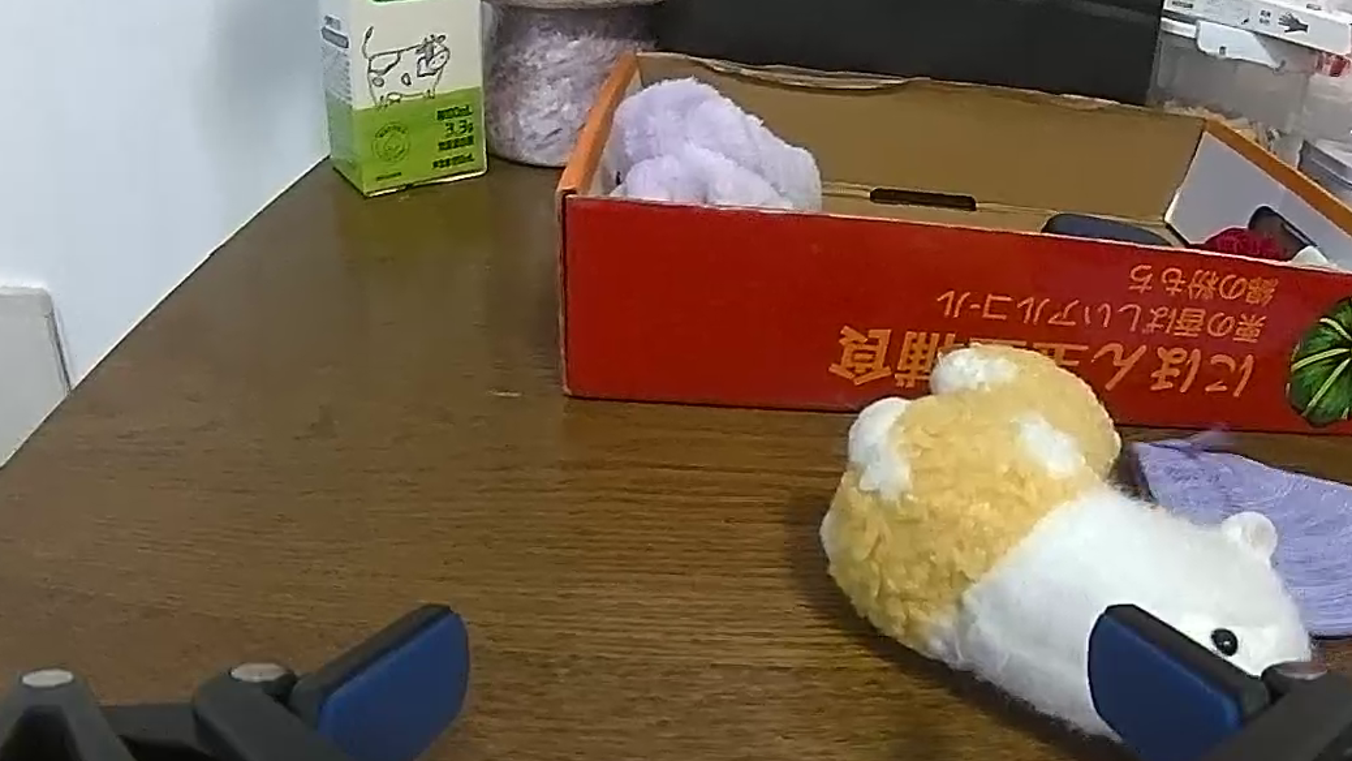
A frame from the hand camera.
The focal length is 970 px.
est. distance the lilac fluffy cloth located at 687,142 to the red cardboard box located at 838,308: 6.8cm
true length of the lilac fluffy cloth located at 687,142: 6.2cm
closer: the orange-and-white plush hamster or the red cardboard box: the orange-and-white plush hamster
